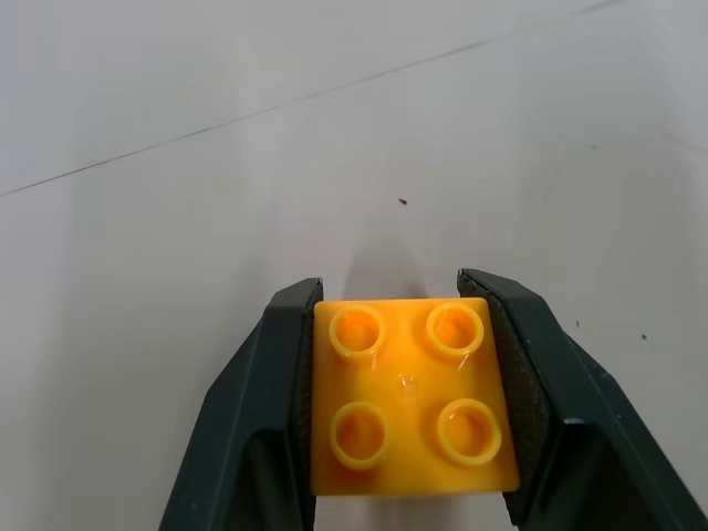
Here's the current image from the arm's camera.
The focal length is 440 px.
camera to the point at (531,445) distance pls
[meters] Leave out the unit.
0.063
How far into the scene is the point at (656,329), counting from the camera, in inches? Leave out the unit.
4.4
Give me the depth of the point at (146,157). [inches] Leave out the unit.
5.7
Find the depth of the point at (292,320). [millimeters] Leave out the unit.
77
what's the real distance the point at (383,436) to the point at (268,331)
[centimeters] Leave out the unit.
2.6
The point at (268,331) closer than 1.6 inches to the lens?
No.
